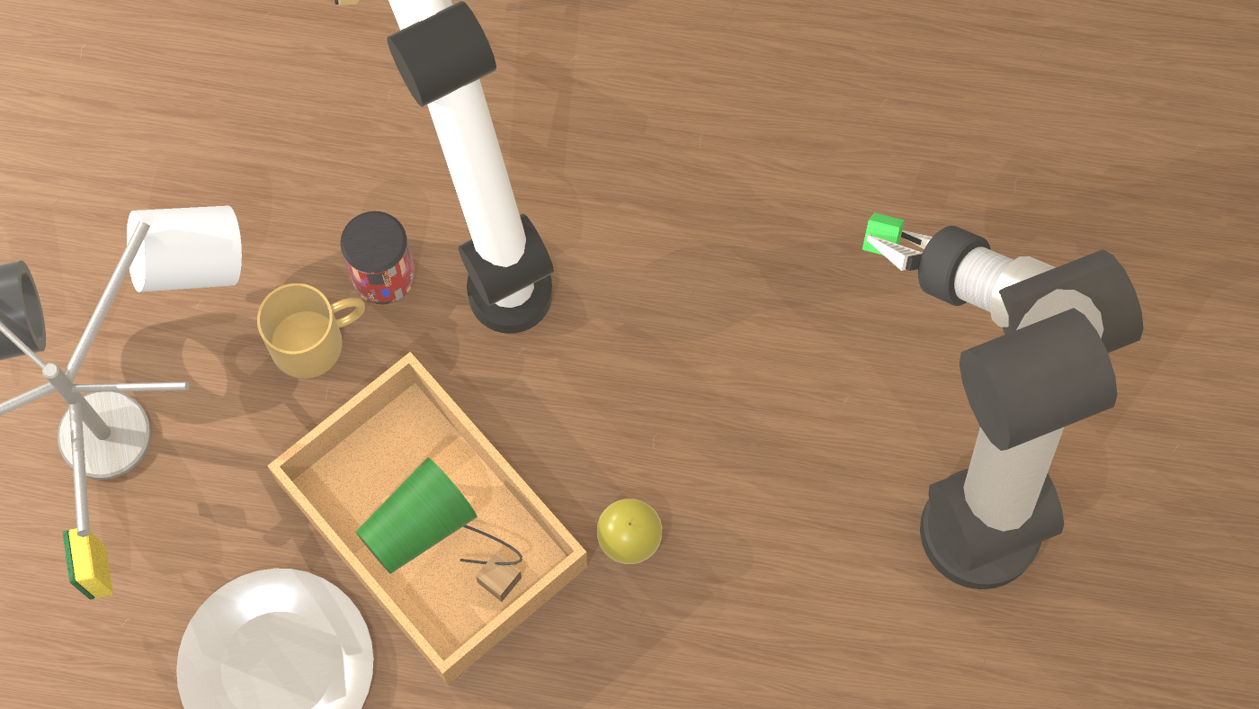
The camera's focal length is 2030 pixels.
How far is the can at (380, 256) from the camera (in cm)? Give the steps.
Real size ~ 7.1 cm
Edge pixels: (347, 268), (408, 247)
Size in pixels = sqrt((408 - 347)**2 + (268 - 247)**2) = 65 px
Depth = focal length * real size / size in pixels = 2030 * 7.1 / 65 = 221.7 cm
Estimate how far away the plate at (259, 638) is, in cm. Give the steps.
Real size ~ 20.4 cm
Edge pixels: (182, 638), (370, 638)
Size in pixels = 370 - 182 = 188 px
Depth = focal length * real size / size in pixels = 2030 * 20.4 / 188 = 220.3 cm
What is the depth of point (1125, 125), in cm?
243.3
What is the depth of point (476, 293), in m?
2.32
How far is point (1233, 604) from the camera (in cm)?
224.9
